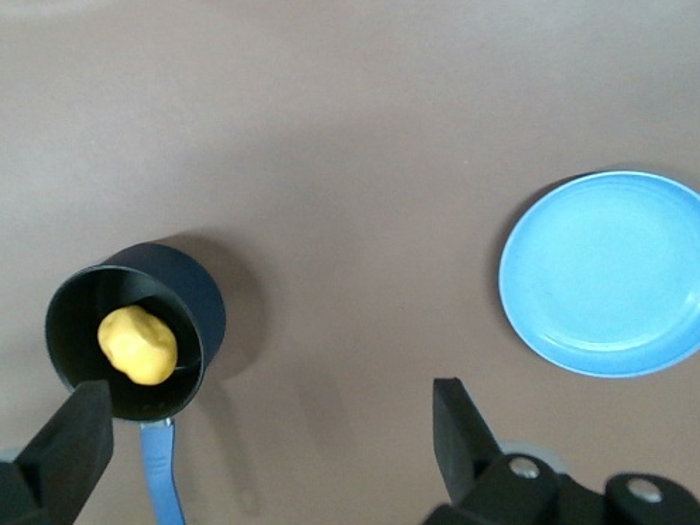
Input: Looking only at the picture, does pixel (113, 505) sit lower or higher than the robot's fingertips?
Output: Lower.
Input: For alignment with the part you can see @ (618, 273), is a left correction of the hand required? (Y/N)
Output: N.
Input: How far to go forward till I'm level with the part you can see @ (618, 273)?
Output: 32.9 centimeters.
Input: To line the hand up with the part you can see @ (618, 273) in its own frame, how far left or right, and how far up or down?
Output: Right: 30.0 centimeters, down: 5.7 centimeters.
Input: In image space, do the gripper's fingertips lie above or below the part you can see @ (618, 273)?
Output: Below.
